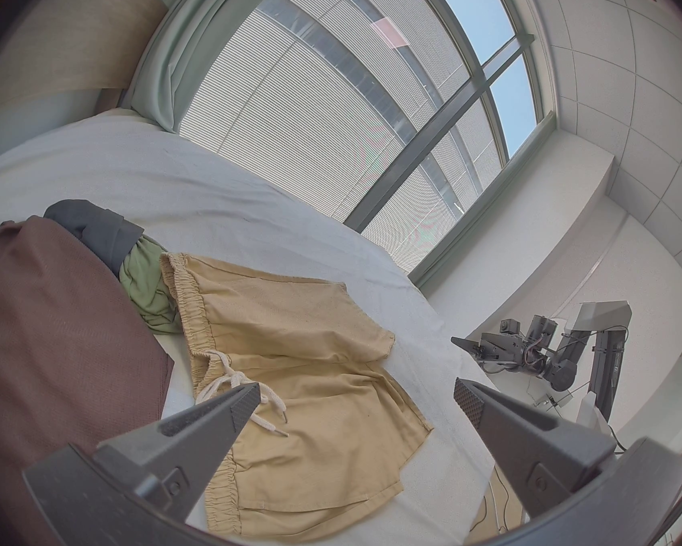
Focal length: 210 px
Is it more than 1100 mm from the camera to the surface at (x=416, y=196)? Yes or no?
yes
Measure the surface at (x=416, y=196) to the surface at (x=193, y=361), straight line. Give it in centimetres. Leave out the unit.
177.7
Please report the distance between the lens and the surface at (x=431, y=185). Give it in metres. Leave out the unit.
1.581
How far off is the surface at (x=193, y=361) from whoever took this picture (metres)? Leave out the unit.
0.190
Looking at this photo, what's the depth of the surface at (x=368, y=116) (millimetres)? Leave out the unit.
1111
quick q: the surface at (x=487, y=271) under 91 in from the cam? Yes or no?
yes
